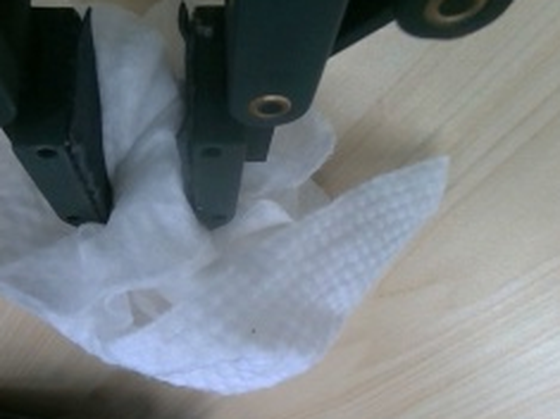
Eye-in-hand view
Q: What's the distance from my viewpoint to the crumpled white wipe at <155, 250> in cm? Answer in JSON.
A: {"estimate_cm": 8.7}
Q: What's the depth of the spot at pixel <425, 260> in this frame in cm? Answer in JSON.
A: {"estimate_cm": 16.0}
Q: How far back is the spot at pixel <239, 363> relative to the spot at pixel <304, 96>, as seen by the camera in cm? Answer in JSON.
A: {"estimate_cm": 2.8}
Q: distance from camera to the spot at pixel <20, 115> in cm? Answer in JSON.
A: {"estimate_cm": 6.8}
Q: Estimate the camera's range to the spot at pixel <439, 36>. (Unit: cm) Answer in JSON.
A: {"estimate_cm": 6.4}
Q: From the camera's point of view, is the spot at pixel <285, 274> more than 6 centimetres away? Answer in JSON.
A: {"estimate": true}
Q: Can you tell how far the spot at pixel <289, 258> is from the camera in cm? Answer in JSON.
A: {"estimate_cm": 10.1}
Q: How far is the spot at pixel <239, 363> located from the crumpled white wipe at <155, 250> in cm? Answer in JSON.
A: {"estimate_cm": 2.7}
